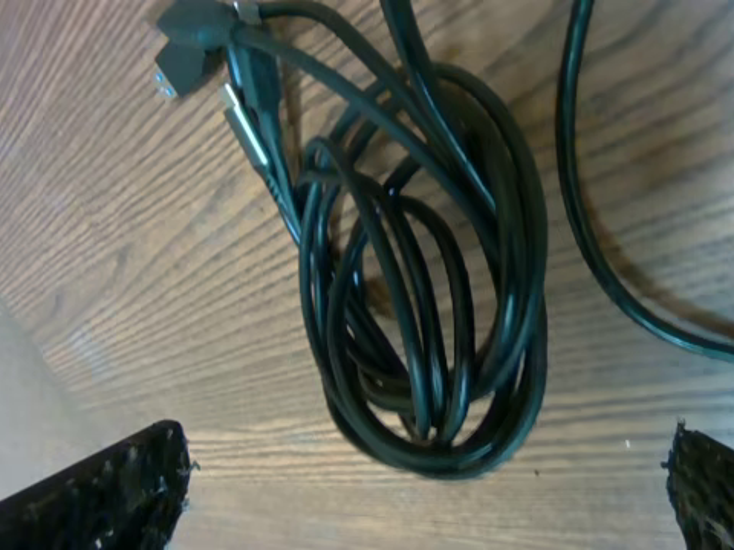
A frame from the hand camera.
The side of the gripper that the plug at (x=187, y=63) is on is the left.
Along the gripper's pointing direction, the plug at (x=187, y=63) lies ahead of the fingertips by 13 centimeters.
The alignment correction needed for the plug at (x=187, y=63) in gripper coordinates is 9 centimeters left and 6 centimeters up.
